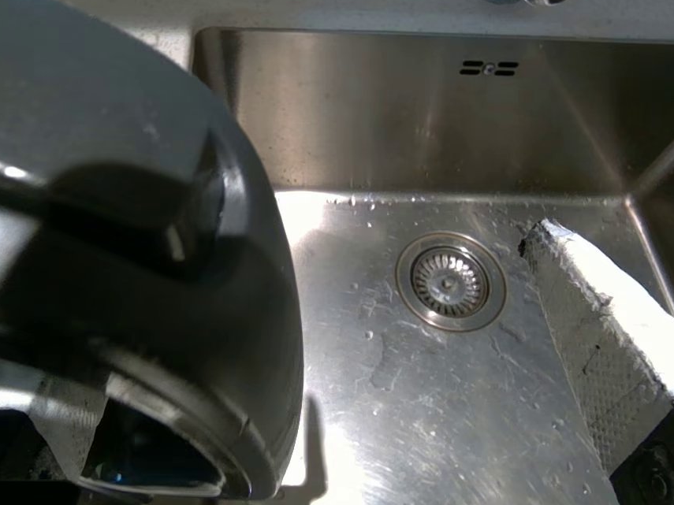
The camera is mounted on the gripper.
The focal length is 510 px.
> How much distance separates the camera from the surface at 591,149, in meters?
0.545
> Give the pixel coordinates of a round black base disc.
not in the image
> Where in the image do you see a drain, and how far from the camera (in meters)?
451,280, 0.552 m
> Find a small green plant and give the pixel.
not in this picture
